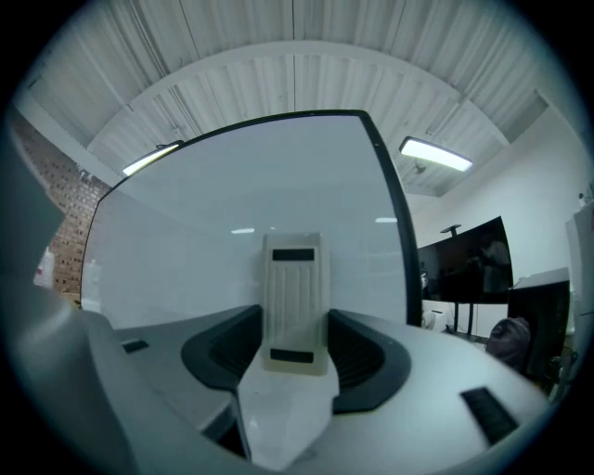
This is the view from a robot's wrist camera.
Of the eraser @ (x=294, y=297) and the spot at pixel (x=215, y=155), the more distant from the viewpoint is the spot at pixel (x=215, y=155).
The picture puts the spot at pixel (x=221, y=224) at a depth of 16.2 centimeters.
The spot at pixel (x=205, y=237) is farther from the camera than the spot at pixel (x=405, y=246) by 2.5 centimeters.
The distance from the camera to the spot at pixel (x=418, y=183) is 208.6 centimeters.
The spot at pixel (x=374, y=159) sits 17.4 centimeters from the camera.
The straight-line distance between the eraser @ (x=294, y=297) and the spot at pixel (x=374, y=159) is 20.9 centimeters.
